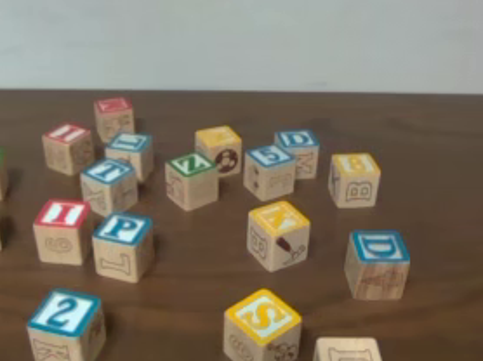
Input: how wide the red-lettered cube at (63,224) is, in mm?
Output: About 35 mm
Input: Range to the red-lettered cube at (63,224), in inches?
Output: About 13.9 in
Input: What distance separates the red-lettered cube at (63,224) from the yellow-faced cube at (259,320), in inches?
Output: About 5.6 in
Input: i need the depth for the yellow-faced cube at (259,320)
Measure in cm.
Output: About 28.1 cm
